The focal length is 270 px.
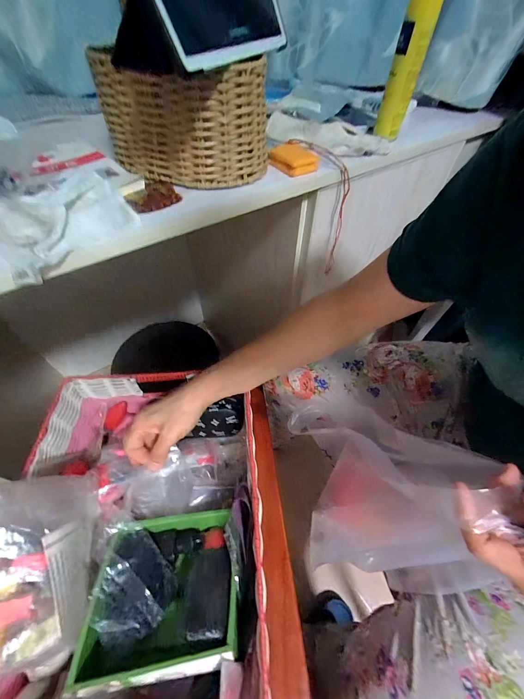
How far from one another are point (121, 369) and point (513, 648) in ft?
3.81

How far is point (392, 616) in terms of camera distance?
326 millimetres

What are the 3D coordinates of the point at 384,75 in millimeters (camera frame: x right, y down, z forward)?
(292, -653, 644)

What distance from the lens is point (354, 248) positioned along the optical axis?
0.57 m

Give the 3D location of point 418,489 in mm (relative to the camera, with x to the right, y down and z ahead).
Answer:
(126, 112, 217)

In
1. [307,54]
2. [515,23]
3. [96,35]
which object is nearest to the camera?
[96,35]

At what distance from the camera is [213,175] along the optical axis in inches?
12.99

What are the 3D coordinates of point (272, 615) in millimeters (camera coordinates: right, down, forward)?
(13, 329, 334)

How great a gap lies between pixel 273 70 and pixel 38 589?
38.03 inches

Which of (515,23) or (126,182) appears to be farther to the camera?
(515,23)

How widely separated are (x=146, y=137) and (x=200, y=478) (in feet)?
1.42

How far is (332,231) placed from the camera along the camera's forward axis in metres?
0.47

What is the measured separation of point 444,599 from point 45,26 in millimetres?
1024

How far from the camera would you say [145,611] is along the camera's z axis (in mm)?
268

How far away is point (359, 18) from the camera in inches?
26.70

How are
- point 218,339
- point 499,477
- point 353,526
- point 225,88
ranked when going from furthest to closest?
1. point 218,339
2. point 353,526
3. point 225,88
4. point 499,477

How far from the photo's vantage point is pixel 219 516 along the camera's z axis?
1.101 ft

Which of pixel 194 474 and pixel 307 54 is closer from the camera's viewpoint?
pixel 194 474

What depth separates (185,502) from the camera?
353mm

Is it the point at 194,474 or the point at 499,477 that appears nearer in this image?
the point at 499,477

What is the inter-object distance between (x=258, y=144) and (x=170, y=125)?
105mm

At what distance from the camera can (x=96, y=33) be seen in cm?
44.9

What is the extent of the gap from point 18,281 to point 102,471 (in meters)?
0.24
